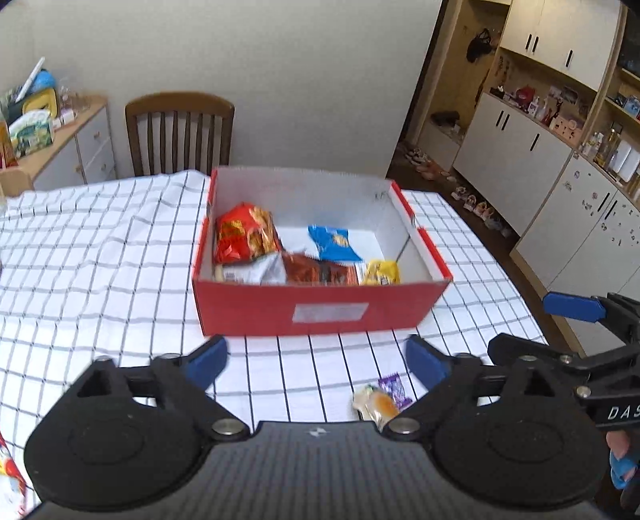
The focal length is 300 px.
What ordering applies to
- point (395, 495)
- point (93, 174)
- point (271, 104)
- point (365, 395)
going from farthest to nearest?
1. point (271, 104)
2. point (93, 174)
3. point (365, 395)
4. point (395, 495)

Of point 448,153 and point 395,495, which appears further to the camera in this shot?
point 448,153

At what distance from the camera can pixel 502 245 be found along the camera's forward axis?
2056mm

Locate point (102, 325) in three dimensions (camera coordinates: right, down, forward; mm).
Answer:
(-270, 74, 303)

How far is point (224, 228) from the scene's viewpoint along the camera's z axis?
0.394 meters

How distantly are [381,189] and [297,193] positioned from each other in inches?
5.41

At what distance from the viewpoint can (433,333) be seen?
403 millimetres

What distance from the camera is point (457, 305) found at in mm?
450

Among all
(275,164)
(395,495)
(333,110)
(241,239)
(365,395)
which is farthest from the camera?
(275,164)

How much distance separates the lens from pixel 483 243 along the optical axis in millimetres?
2011

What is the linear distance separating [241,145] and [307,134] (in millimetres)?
286

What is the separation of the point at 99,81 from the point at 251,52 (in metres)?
0.607

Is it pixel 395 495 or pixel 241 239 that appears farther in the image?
pixel 241 239

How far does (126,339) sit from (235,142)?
1041 millimetres

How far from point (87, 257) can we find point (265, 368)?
0.327 meters

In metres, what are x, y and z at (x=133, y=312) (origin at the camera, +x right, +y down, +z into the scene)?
(-0.234, 0.059, 0.329)

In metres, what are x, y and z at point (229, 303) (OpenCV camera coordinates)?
(-0.085, 0.036, 0.284)

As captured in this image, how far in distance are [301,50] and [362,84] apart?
0.991 feet

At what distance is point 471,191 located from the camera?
7.754 ft

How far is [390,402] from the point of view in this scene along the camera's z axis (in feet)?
0.938

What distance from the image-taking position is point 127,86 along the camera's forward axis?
31.93 inches

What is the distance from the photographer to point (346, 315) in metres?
0.334

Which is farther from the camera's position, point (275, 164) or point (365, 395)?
point (275, 164)
